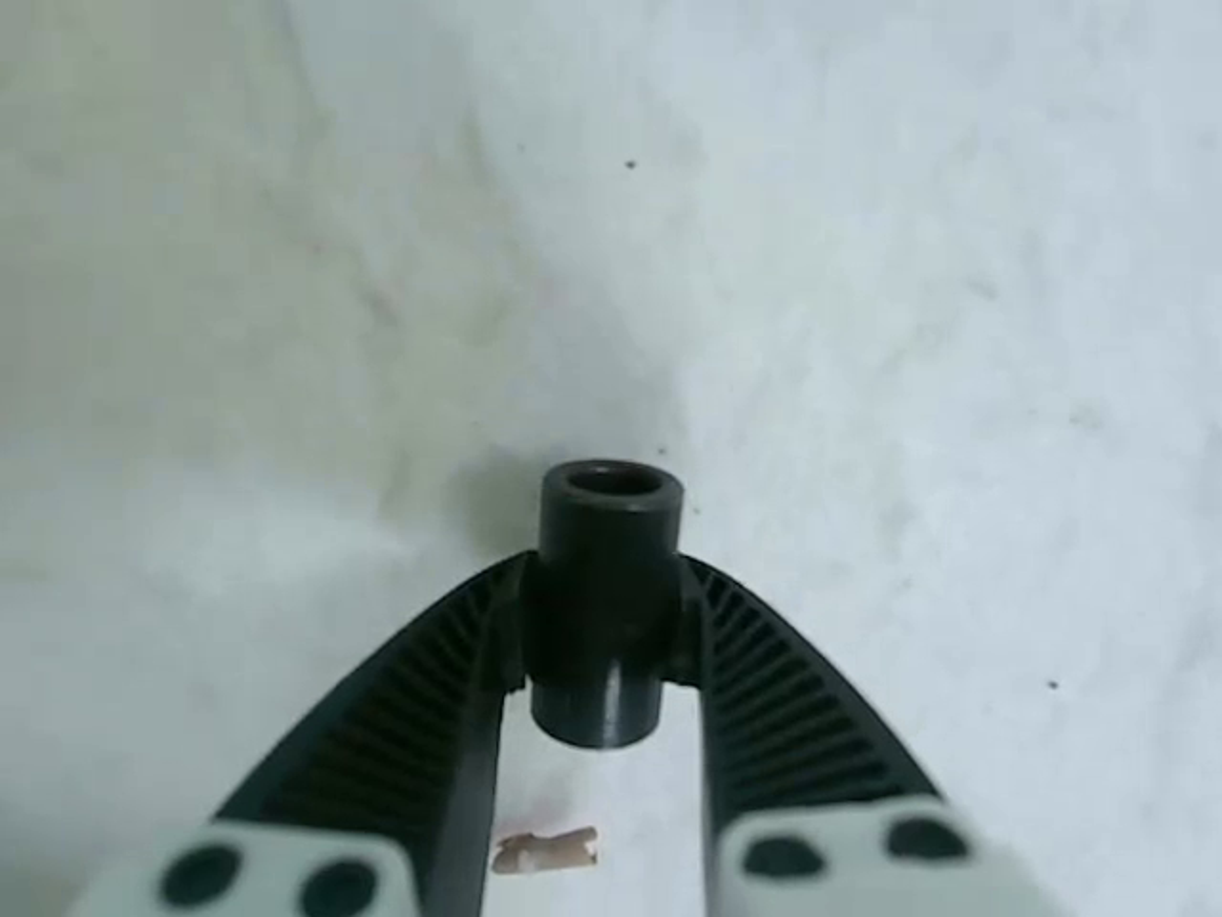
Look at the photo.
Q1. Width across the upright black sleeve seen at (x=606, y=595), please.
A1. About 2.4 cm.

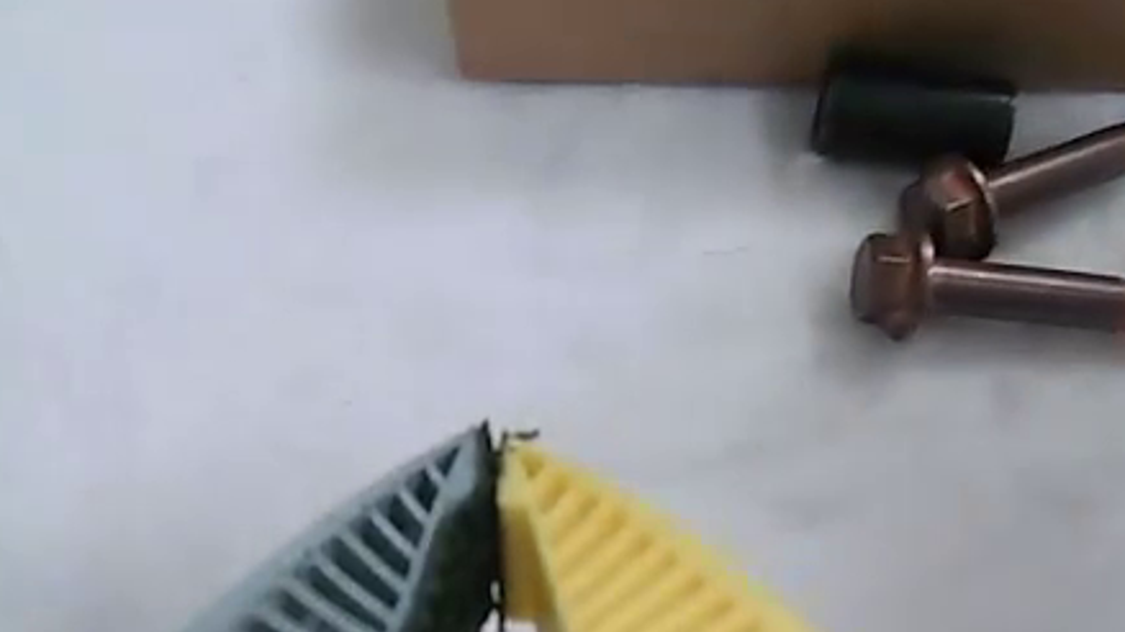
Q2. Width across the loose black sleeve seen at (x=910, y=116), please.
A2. About 2.4 cm.

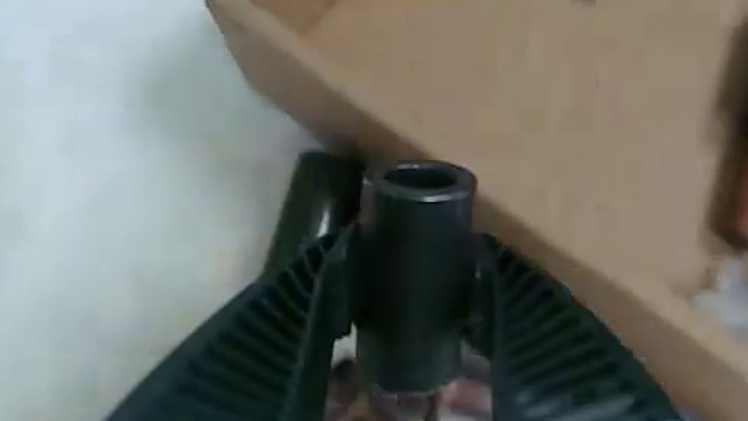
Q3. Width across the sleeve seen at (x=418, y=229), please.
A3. About 2.1 cm.

